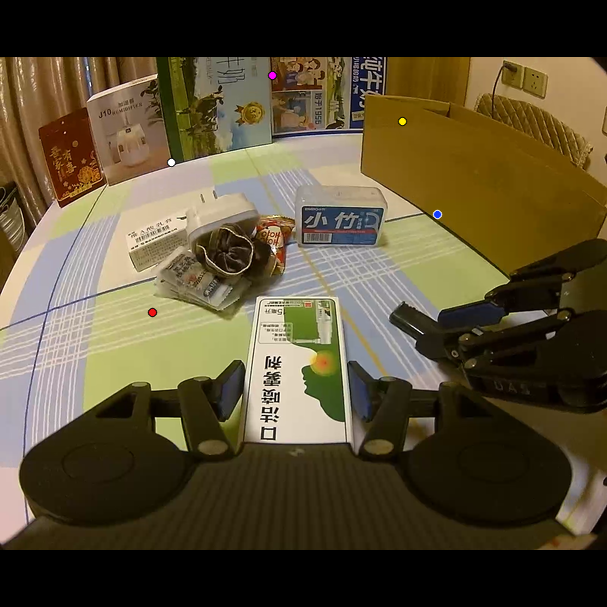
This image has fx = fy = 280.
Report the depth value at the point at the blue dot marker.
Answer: about 305 millimeters
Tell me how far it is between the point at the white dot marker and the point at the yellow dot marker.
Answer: about 403 millimeters
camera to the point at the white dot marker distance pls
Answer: about 452 millimeters
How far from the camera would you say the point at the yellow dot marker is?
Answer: about 280 millimeters
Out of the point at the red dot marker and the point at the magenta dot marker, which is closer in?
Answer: the point at the red dot marker
